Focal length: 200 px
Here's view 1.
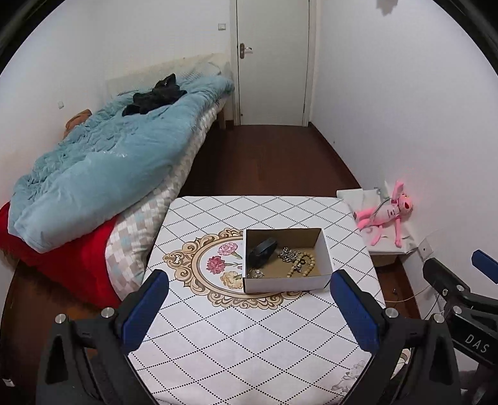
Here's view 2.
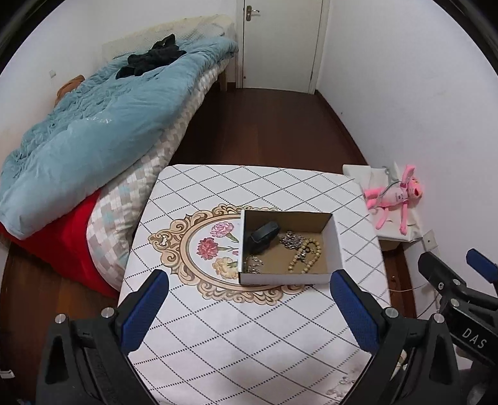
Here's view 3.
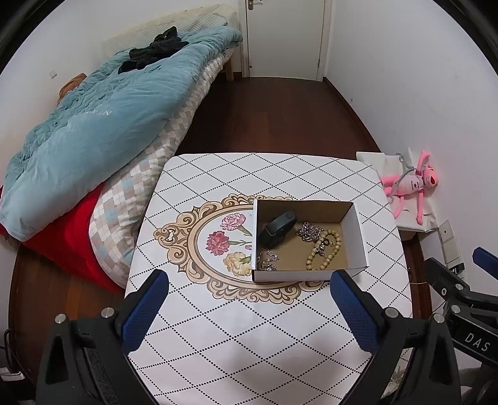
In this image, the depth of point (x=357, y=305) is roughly 0.07 m.
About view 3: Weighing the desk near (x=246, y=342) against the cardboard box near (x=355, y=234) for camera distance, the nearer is the desk.
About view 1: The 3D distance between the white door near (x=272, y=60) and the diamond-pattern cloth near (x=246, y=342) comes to 2.32 m.
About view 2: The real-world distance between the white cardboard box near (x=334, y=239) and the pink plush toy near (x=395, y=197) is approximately 0.64 m.
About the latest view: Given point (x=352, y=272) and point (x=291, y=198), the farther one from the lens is point (x=291, y=198).
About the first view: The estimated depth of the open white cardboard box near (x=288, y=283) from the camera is 0.34 m.
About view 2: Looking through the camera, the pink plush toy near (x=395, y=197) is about 0.70 m away.
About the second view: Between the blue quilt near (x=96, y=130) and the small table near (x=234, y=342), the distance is 0.56 m.
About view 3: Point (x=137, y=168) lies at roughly 0.44 m from the camera.
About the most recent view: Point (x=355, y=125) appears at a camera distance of 1.33 m.
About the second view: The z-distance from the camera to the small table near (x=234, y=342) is 0.26 m.
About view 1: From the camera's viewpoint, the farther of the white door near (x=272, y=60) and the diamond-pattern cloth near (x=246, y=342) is the white door.
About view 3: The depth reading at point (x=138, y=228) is 0.41 m.
